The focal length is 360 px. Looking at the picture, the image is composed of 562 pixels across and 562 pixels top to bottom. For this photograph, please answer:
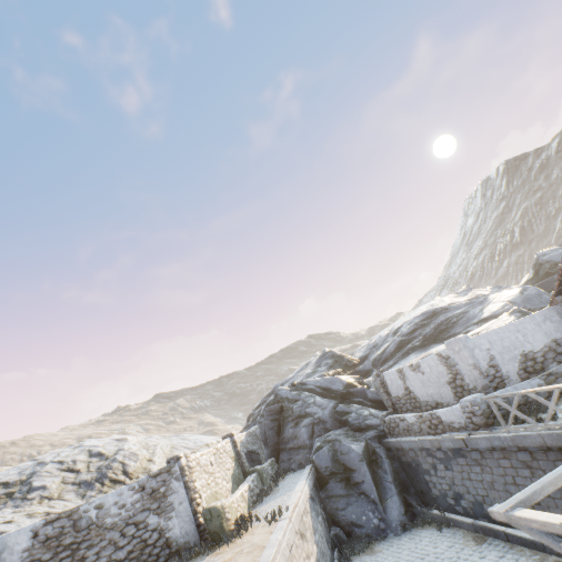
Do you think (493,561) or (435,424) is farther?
(435,424)

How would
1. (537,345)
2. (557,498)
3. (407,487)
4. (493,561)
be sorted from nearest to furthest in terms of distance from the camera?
(557,498) < (493,561) < (537,345) < (407,487)

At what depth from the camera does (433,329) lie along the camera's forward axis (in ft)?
91.0

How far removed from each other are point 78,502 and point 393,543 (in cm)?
1413

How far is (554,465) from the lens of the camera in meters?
9.69

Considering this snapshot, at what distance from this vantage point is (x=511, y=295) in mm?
26244

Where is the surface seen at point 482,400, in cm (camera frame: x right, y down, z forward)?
(692, 422, 1220)

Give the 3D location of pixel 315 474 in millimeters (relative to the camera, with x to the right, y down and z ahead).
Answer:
(1771, 10102, 17574)

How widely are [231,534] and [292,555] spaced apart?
9.21 feet

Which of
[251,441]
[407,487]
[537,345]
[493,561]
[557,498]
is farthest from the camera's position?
[251,441]

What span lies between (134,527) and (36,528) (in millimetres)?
2902

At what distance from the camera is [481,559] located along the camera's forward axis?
10767mm

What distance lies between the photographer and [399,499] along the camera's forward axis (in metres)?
15.2

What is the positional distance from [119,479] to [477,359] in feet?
58.1

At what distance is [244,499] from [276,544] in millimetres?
6149

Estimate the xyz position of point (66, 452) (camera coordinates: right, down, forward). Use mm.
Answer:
(-14001, 11306, 21742)

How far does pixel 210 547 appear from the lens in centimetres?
1133

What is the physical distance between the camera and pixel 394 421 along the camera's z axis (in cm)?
1679

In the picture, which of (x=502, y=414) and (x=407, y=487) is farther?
(x=407, y=487)

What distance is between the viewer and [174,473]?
480 inches

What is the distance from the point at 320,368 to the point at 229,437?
1158cm

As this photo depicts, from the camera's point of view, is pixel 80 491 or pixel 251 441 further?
pixel 251 441

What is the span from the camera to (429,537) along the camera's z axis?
13.3 meters
